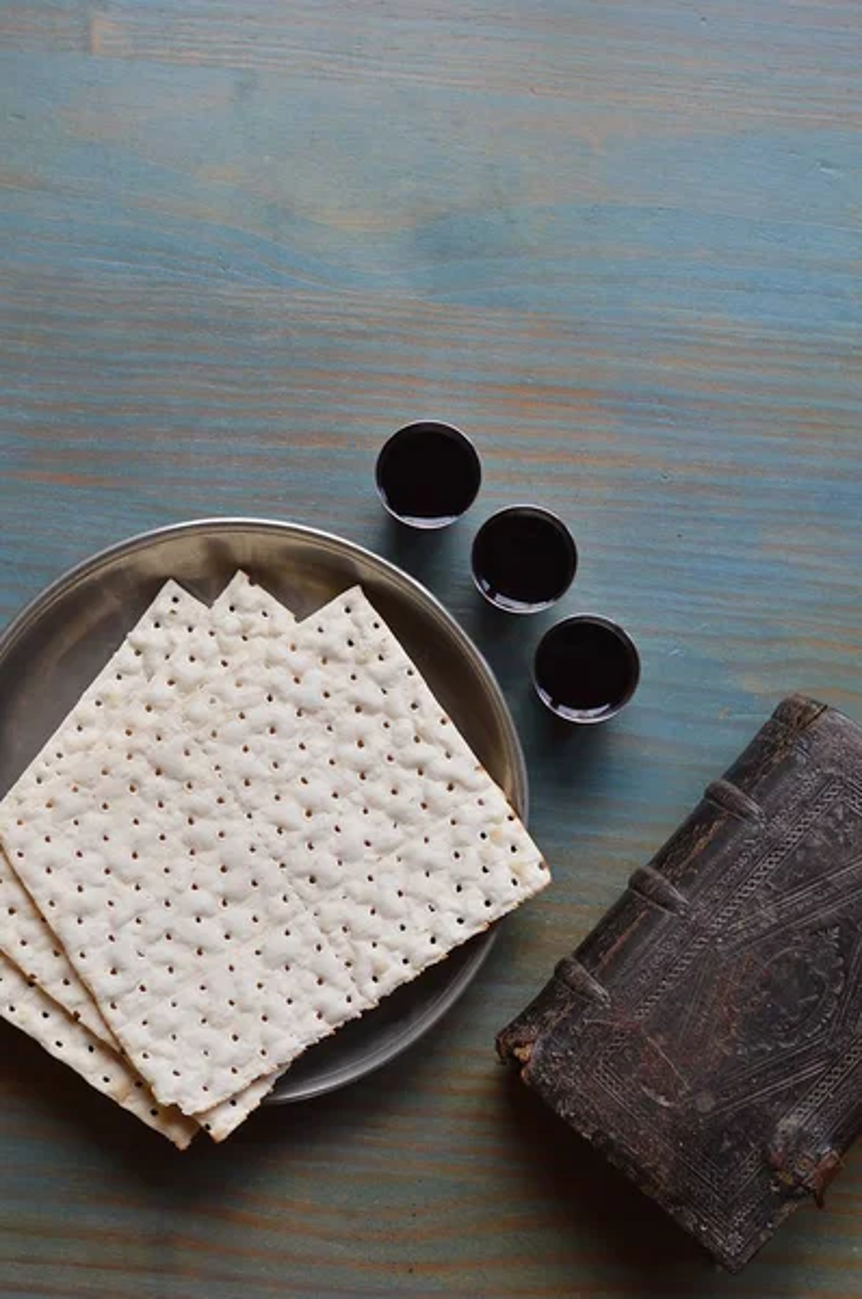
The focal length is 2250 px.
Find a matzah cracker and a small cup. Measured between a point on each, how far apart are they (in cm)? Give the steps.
Matzah cracker: pixel (369, 793), depth ≈ 92.9 cm
Small cup: pixel (585, 670), depth ≈ 94.5 cm
Offset across the image ≈ 10.4 cm
Depth offset = 94.5 − 92.9 = 1.6 cm
Total distance = √(offset across the image² + depth offset²) = √(10.4² + 1.6²) = 10.5 cm
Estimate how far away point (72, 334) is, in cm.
96.8
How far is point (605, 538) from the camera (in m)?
0.97
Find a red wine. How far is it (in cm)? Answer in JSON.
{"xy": [427, 475], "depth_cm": 94.5}
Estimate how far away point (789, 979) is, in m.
0.90
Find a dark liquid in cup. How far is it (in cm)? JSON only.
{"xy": [523, 559], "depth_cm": 94.7}
